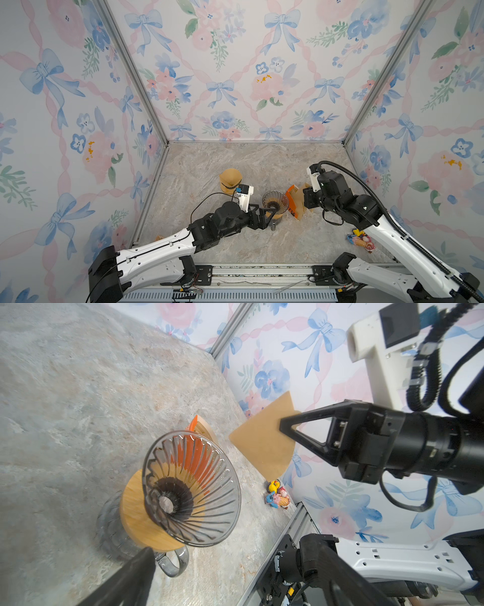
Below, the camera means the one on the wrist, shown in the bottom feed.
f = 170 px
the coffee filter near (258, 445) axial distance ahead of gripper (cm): 16.5
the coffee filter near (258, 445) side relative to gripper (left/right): right
